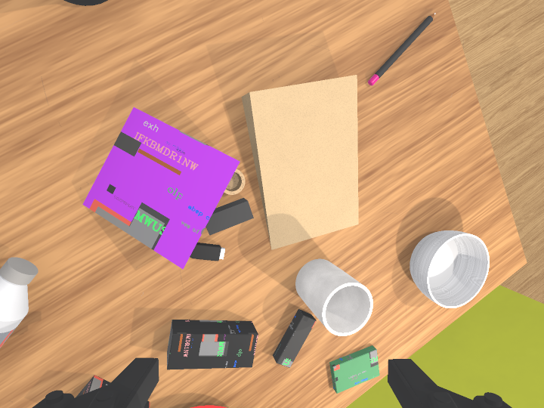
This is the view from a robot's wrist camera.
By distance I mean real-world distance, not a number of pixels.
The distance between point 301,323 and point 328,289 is 10 centimeters.
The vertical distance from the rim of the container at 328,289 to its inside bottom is 9 centimeters.
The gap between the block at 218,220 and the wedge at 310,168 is 2 centimeters.
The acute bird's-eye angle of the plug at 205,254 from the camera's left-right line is 12°.
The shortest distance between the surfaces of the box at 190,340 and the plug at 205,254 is 9 centimeters.
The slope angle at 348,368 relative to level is 0°.
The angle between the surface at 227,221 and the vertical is 90°.
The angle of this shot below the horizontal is 70°.
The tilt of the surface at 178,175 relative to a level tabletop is 35°.
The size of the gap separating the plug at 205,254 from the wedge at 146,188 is 1 centimeter.
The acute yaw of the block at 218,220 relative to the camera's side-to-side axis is 18°.
